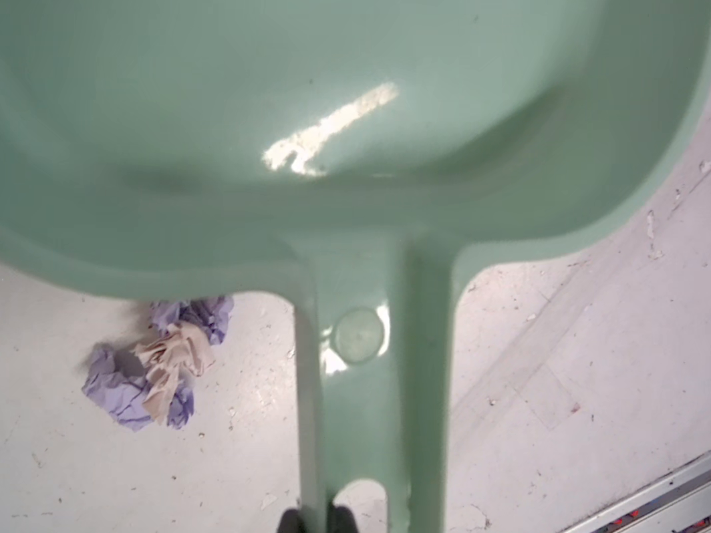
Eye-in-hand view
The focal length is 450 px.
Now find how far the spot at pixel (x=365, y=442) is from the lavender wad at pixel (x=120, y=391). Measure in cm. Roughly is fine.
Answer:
The distance separating the lavender wad at pixel (x=120, y=391) and the spot at pixel (x=365, y=442) is roughly 12 centimeters.
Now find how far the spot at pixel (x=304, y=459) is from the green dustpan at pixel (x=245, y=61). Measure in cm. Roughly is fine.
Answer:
The distance separating the green dustpan at pixel (x=245, y=61) and the spot at pixel (x=304, y=459) is roughly 7 centimeters.
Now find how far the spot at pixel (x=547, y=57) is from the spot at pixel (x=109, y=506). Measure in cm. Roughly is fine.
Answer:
The distance separating the spot at pixel (x=109, y=506) and the spot at pixel (x=547, y=57) is roughly 23 centimeters.
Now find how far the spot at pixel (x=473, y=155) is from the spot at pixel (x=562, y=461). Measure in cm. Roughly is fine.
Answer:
The distance separating the spot at pixel (x=562, y=461) and the spot at pixel (x=473, y=155) is roughly 19 centimeters.
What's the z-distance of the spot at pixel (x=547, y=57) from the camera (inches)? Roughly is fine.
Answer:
In this image, the depth of the spot at pixel (x=547, y=57) is roughly 4 inches.
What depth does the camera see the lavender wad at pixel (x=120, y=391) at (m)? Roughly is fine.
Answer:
From the lens, the lavender wad at pixel (x=120, y=391) is about 0.16 meters away.
